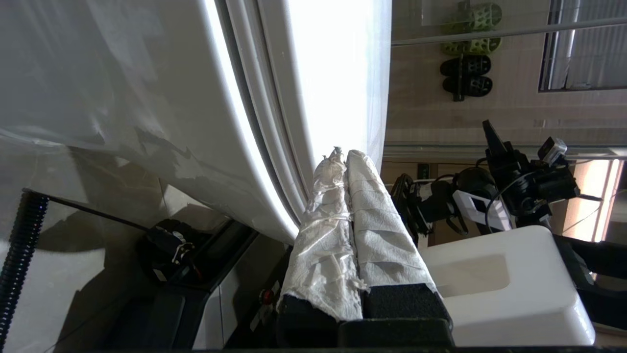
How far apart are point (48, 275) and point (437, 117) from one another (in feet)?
4.96

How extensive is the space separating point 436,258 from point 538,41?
4.313 feet

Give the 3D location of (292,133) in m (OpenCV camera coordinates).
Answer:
(-0.014, -0.030, 0.194)

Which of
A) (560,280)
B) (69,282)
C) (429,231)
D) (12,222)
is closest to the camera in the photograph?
(560,280)

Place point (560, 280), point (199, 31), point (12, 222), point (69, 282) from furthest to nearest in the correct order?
point (69, 282) > point (12, 222) > point (560, 280) > point (199, 31)

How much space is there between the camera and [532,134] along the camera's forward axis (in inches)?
52.69

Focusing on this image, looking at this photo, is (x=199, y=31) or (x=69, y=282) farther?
(x=69, y=282)

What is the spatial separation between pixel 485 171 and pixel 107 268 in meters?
0.75

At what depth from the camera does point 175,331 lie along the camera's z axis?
407 millimetres

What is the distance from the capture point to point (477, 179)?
0.65 meters

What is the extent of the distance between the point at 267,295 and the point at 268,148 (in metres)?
0.42

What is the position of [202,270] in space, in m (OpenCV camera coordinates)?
(-0.160, 0.126, 0.450)

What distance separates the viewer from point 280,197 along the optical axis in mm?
231

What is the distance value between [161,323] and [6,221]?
24.5cm

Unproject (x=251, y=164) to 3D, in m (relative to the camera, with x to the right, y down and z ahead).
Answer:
(-0.041, -0.011, 0.208)

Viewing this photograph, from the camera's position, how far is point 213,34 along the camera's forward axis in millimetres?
161

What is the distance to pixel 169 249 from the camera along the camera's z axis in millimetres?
475

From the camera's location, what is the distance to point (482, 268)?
0.40m

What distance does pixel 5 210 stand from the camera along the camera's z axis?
16.17 inches

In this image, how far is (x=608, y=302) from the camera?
30.8cm

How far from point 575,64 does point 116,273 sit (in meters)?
1.73

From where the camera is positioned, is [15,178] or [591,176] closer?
[15,178]

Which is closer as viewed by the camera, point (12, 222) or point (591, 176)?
point (12, 222)
